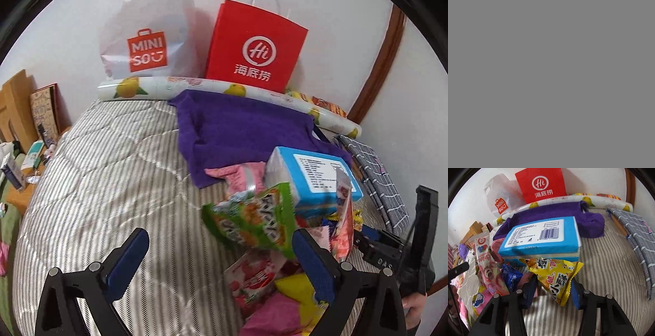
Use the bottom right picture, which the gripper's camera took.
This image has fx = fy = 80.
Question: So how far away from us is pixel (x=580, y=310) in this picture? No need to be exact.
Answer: roughly 10 cm

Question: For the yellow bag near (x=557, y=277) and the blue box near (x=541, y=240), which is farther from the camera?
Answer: the blue box

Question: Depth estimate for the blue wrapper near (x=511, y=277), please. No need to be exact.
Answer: roughly 10 cm

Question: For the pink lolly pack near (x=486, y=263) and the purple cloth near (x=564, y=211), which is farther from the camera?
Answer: the purple cloth

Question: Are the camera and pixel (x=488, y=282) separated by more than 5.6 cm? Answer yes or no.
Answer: yes

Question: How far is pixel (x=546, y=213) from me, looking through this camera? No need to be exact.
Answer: roughly 31 cm

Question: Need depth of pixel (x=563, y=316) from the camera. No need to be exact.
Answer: roughly 10 cm

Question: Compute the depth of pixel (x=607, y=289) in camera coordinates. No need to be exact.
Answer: roughly 10 cm

